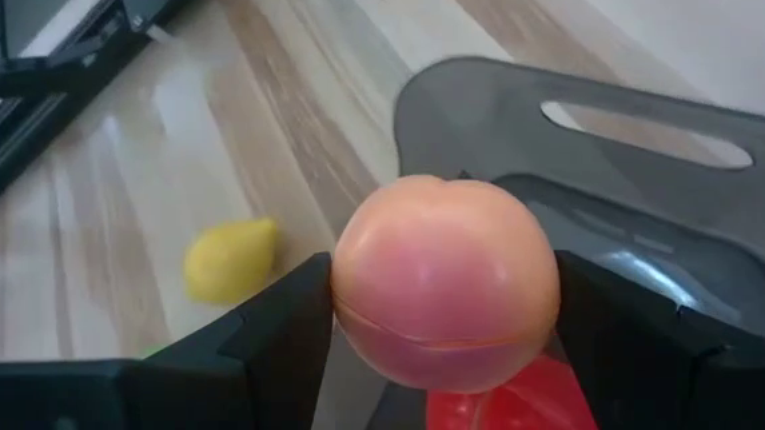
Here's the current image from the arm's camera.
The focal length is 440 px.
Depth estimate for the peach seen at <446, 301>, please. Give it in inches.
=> The distance between the lens and the peach seen at <446, 301> is 3.3 inches.
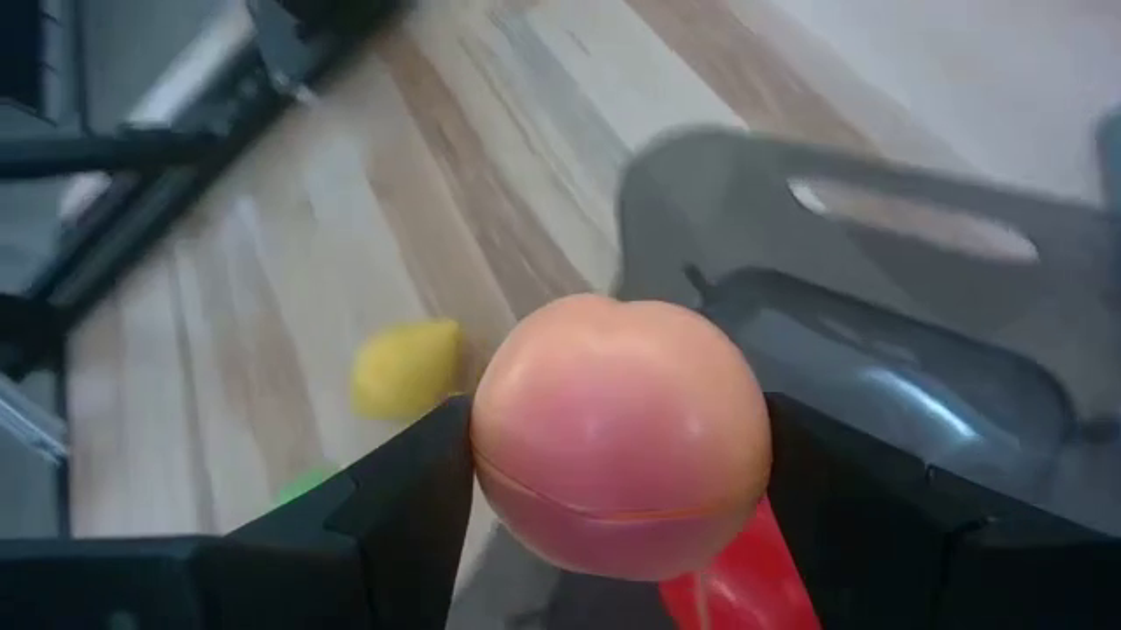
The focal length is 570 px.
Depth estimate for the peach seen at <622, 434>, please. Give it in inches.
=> The distance between the lens and the peach seen at <622, 434> is 3.3 inches.
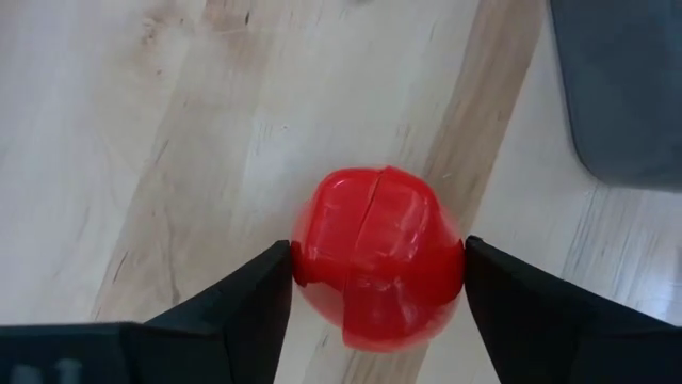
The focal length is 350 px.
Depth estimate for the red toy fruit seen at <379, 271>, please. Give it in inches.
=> The distance between the lens and the red toy fruit seen at <379, 271> is 3.3 inches.
